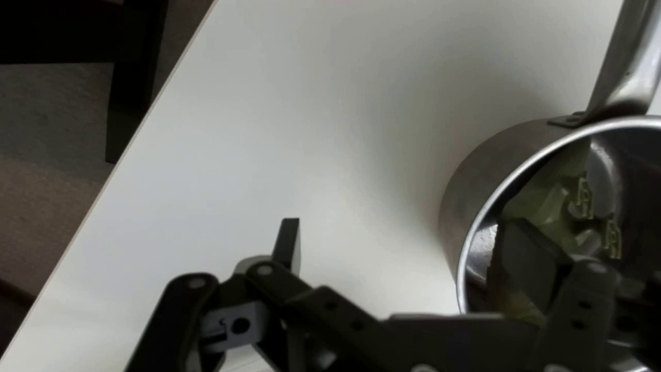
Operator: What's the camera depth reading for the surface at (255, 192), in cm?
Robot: 26.4
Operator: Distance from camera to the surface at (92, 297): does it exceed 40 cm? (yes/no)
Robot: No.
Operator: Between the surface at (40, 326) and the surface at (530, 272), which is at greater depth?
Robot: surface at (40, 326)
